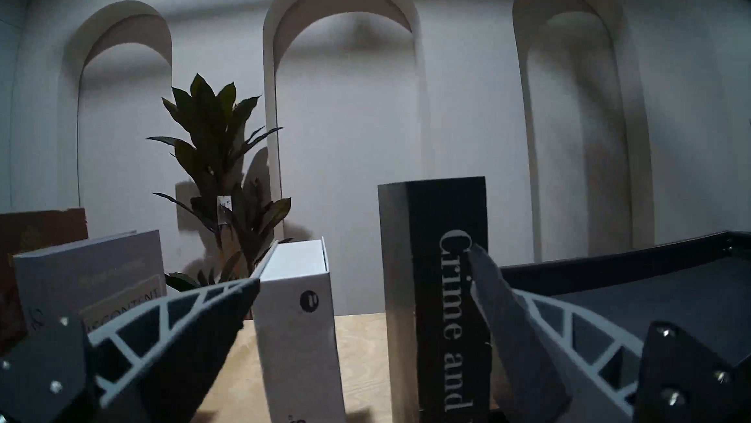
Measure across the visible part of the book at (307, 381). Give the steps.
True size ≈ 4.5 cm
Opposite edges: (264, 387), (340, 378)
Apparent size = sqrt((340 - 264)^2 + (387 - 378)^2) = 77 px
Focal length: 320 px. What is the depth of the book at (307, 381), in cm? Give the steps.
Distance = focal length * true size / apparent size = 320 * 4.5 / 77 = 18.7 cm
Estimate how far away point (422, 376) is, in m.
0.155
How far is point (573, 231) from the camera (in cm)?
173.6
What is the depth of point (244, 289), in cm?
9.9
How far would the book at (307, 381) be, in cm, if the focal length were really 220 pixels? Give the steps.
Distance = focal length * true size / apparent size = 220 * 4.5 / 77 = 12.9 cm
